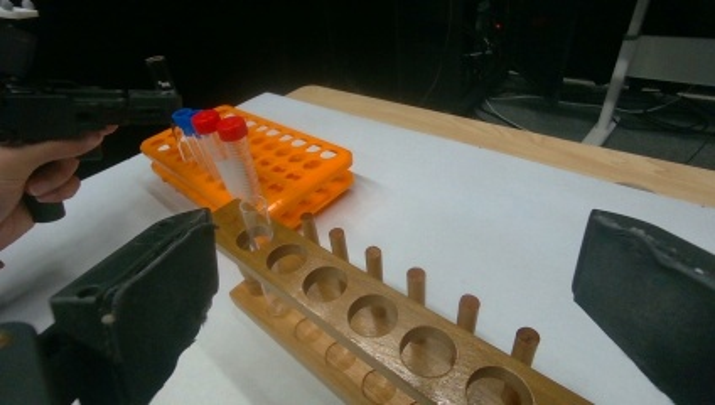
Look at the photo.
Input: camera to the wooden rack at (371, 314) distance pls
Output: 17.7 centimeters
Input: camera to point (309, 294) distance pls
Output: 18.9 centimeters
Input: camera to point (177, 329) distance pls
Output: 7.1 centimeters
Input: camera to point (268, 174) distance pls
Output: 34.1 centimeters
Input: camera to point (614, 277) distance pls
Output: 7.5 centimeters
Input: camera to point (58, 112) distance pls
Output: 26.0 centimeters
